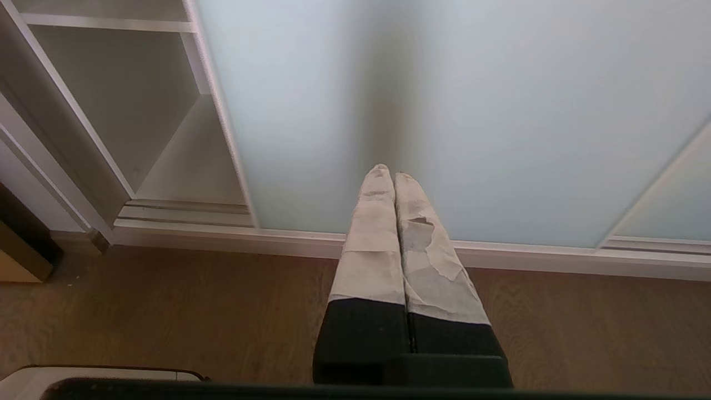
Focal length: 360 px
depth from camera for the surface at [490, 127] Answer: About 57.1 cm.
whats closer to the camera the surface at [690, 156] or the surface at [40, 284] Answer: The surface at [690, 156].
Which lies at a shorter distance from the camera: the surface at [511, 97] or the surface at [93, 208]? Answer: The surface at [511, 97].
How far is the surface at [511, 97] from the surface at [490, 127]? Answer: About 5.8 cm.
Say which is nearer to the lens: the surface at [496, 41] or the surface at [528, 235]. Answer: The surface at [496, 41].
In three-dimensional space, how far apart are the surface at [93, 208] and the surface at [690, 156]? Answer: About 115.2 cm.
